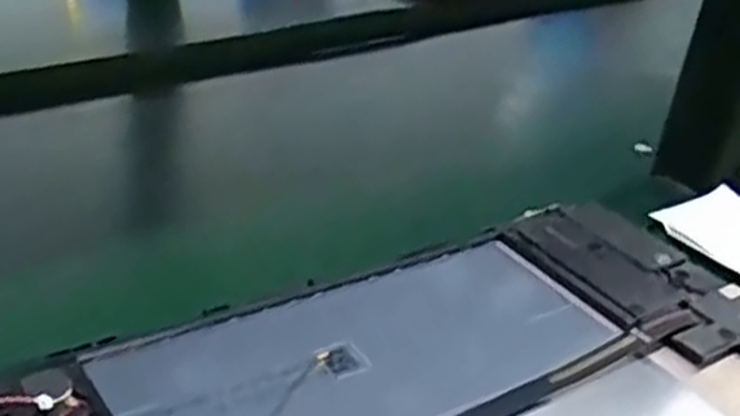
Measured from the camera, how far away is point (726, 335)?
0.802ft

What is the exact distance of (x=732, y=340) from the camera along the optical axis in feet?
0.79

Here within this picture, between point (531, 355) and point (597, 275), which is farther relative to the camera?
point (597, 275)

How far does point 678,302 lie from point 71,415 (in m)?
0.16

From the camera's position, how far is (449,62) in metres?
1.06

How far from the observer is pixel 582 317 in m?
0.25

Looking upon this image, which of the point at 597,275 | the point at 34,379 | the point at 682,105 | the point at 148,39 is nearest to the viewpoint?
the point at 34,379

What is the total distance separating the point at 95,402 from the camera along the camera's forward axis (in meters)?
0.20

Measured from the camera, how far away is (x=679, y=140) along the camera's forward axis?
564 mm

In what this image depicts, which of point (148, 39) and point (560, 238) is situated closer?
point (560, 238)

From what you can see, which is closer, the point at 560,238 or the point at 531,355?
the point at 531,355

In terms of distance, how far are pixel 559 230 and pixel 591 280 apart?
0.03m

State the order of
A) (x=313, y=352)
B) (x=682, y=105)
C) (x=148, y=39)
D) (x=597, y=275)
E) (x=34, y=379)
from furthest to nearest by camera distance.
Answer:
(x=148, y=39)
(x=682, y=105)
(x=597, y=275)
(x=313, y=352)
(x=34, y=379)

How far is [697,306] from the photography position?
0.838 ft

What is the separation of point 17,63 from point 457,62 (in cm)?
65.5

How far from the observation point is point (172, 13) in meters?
1.07

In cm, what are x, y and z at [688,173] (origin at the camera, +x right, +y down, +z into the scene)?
(19.2, -2.1, 56.5)

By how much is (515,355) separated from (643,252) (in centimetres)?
6.5

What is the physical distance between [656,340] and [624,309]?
0.039ft

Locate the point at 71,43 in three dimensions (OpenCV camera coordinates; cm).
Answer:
(-42.8, -23.7, 131.9)

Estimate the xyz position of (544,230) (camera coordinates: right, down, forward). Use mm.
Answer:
(53, 7, 283)

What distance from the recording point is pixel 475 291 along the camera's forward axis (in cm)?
25.9

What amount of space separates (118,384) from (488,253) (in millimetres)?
117
